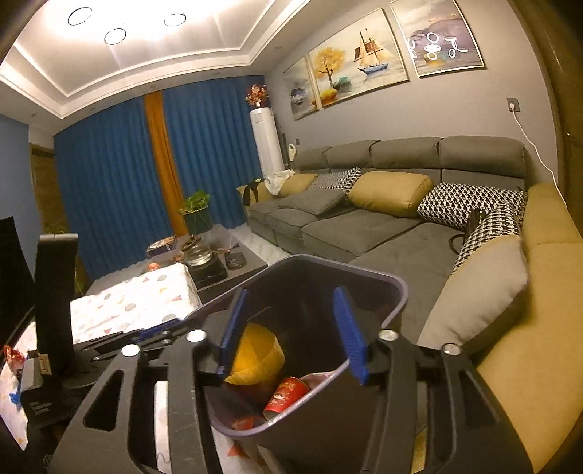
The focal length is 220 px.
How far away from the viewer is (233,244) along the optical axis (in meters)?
1.44

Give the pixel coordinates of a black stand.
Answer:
(55,292)

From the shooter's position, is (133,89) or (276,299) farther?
(133,89)

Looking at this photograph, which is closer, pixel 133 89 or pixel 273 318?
pixel 273 318

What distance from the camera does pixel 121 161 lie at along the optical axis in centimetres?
237.8

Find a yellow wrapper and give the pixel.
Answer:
(254, 355)

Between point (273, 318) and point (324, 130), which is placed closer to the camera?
point (273, 318)

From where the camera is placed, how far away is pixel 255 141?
3180 mm

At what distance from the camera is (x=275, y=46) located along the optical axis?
2.12 meters

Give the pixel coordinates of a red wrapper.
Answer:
(13, 355)

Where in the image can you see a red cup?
(288, 397)

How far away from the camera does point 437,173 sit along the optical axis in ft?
4.13

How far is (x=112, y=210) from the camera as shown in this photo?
244.7 cm

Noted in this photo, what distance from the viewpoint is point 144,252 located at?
279.9cm

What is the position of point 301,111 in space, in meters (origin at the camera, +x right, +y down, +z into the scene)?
(0.146, -1.686, 2.659)

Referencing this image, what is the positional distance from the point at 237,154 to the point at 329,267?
331.1 cm

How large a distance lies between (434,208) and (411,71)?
1.16 metres

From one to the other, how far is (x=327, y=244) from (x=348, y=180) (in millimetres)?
736

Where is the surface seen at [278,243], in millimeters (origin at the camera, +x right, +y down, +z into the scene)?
(-106, 47, 2115)

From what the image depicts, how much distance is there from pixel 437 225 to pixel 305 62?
2420 millimetres

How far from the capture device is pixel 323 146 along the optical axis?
7.947 feet
